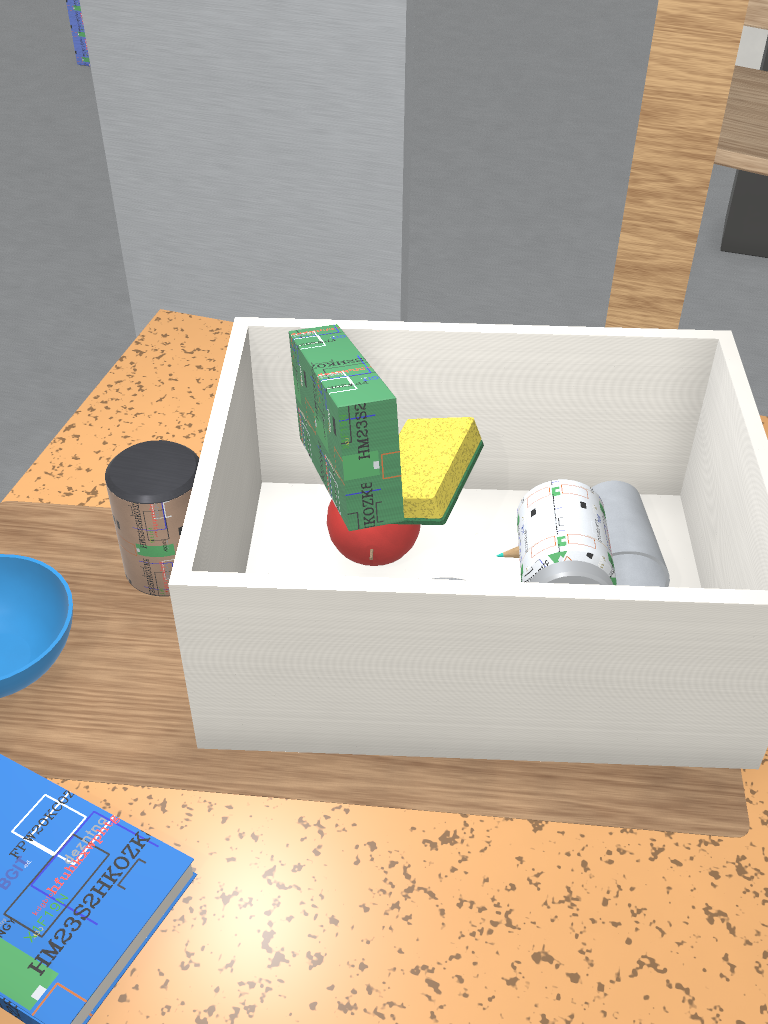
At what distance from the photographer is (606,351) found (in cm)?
90.9

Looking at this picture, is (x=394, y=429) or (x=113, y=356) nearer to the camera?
(x=394, y=429)

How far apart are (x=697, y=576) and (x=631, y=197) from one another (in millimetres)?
1197

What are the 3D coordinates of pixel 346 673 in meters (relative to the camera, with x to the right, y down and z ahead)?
(-0.025, 0.107, 0.746)

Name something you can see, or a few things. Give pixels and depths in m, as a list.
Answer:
- can (150, 508): 0.848 m
- box (348, 426): 0.755 m

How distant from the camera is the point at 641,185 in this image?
6.360 feet

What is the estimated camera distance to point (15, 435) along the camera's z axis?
2169 millimetres

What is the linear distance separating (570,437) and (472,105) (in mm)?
2609

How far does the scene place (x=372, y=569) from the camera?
939mm

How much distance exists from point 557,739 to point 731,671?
131mm

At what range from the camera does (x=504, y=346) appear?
0.91 meters

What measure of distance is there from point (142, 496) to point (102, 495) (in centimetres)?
18.0

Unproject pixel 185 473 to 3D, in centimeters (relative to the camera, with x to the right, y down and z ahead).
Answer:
(-15.2, -2.9, 86.3)

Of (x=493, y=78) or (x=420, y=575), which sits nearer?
(x=420, y=575)

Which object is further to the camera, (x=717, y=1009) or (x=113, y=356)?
(x=113, y=356)

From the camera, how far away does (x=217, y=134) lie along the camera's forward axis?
193.7 cm

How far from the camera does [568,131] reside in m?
3.19

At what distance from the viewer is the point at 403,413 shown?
0.96 meters
